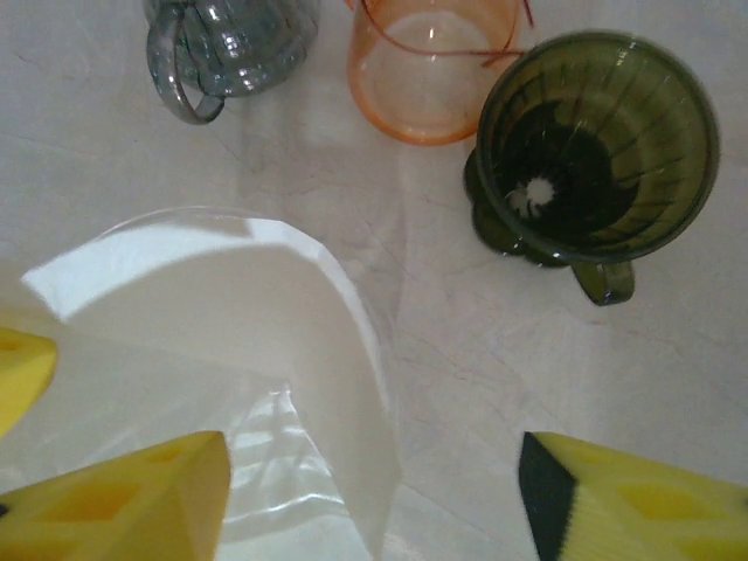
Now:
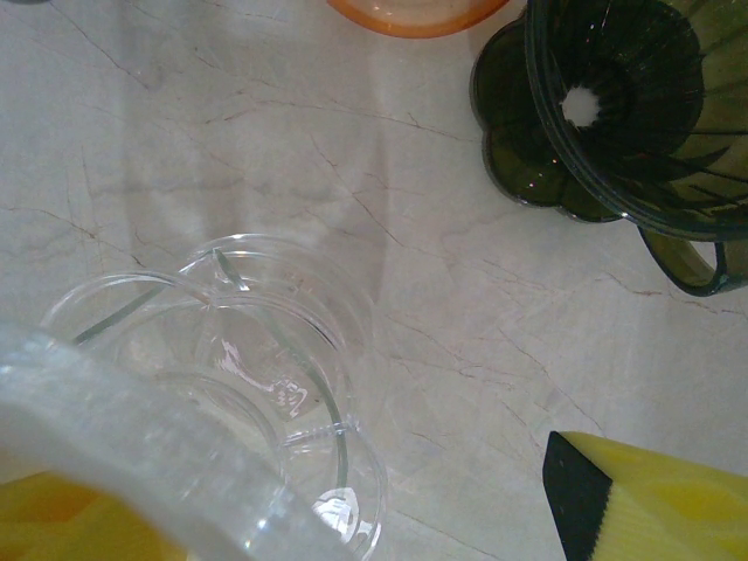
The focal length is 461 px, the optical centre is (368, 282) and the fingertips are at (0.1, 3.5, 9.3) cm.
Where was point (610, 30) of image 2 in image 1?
[551, 144]
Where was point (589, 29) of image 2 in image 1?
[535, 143]
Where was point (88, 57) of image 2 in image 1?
[219, 154]
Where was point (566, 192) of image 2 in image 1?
[529, 246]
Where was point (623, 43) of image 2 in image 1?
[561, 151]
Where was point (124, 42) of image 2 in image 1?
[242, 145]
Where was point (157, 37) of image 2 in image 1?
[263, 142]
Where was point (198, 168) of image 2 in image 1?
[281, 223]
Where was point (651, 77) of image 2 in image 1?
[581, 172]
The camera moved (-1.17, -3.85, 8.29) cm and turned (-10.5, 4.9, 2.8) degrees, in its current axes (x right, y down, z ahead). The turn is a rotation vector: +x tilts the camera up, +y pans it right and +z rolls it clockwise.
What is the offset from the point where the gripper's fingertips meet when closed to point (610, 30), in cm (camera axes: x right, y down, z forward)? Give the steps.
Same point in image 1: (551, 144)
Lens distortion: small
Corrected for the turn = (551, 144) rotated by (10.5, -4.9, -2.8) degrees = (509, 43)
Parallax in x = 509 - 610 = -101 px
Pixels from centre = 509 - 368 = 141 px
Depth = (focal length * move right - pixels from centre * move ahead) / parallax = (461 * (-1.17) - 141 * 8.29) / (-101) = (-539.37 - 1168.89) / (-101) = -1708.26 / (-101) = 16.9 cm
Right of the camera = (x - centre x) * depth / focal length = (610 - 368) * 16.9 / 461 = 8.9 cm
Down from the camera = (y - centre y) * depth / focal length = (30 - 282) * 16.9 / 461 = -9.2 cm
Offset = (right, down, depth) - fingertips = (8.9, -9.2, 16.9) - (0.1, 3.5, 9.3) = (8.8, -12.7, 7.6) cm
Between the fingers? no
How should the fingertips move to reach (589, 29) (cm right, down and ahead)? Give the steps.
Same point in image 1: (535, 143)
Lens distortion: small
Corrected for the turn = (535, 143) rotated by (10.5, -4.9, -2.8) degrees = (493, 42)
Parallax in x = 493 - 589 = -96 px
Pixels from centre = 493 - 368 = 125 px
Depth = (focal length * move right - pixels from centre * move ahead) / parallax = (461 * (-1.17) - 125 * 8.29) / (-96) = (-539.37 - 1036.25) / (-96) = -1575.62 / (-96) = 16.4 cm
Right of the camera: about 8.0 cm
Down from the camera: about -9.1 cm
Offset = (right, down, depth) - fingertips = (8.0, -9.1, 16.4) - (0.1, 3.5, 9.3) = (7.9, -12.6, 7.1) cm
Between the fingers? no
